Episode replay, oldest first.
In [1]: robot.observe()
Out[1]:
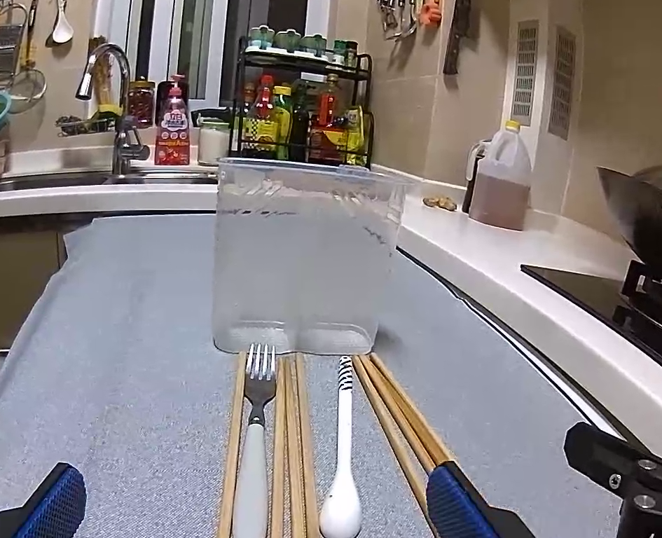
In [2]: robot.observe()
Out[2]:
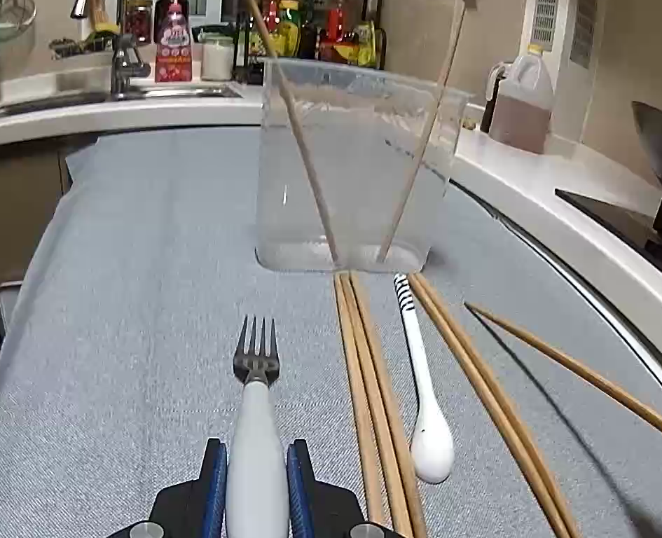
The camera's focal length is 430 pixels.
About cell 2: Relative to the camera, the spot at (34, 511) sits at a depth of 4.8 in.
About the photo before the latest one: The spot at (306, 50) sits 46.4 in from the camera.
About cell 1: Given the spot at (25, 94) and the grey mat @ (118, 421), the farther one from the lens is the spot at (25, 94).
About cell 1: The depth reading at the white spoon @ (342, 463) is 9.0 in.
